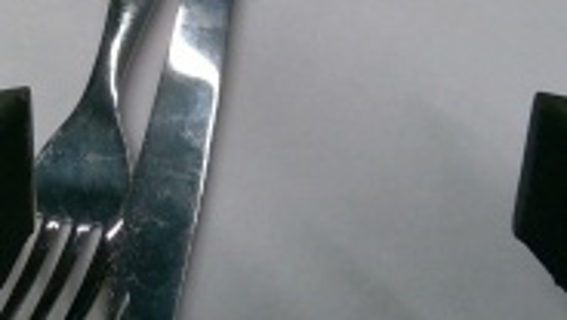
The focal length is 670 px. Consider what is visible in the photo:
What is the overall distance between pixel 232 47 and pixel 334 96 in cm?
2.8

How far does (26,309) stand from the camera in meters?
0.13

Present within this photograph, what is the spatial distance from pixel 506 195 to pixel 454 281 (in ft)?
0.07

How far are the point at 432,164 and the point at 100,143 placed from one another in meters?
0.07

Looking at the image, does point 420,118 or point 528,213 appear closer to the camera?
point 528,213

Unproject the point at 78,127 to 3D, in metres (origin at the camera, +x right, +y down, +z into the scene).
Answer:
(-0.045, -0.007, 0.143)

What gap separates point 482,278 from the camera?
0.13 metres

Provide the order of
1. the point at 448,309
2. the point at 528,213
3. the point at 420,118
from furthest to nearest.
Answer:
the point at 420,118 → the point at 448,309 → the point at 528,213

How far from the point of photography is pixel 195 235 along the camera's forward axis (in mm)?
136

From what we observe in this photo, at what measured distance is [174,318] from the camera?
12.7cm

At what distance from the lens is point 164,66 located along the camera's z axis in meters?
0.15

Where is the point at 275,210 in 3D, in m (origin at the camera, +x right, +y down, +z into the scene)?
(-0.002, 0.010, 0.139)

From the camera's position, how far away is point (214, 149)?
0.15 meters

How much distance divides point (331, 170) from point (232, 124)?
2.4cm

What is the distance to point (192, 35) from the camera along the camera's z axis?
158 mm

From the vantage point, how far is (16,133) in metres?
0.09

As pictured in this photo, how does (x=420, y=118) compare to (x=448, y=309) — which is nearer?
(x=448, y=309)

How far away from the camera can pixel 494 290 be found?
0.438ft

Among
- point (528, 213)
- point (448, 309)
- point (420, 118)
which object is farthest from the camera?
point (420, 118)

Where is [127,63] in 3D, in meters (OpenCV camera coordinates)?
(-0.037, -0.023, 0.155)

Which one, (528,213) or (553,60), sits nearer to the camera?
(528,213)

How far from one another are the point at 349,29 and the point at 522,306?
0.236 ft
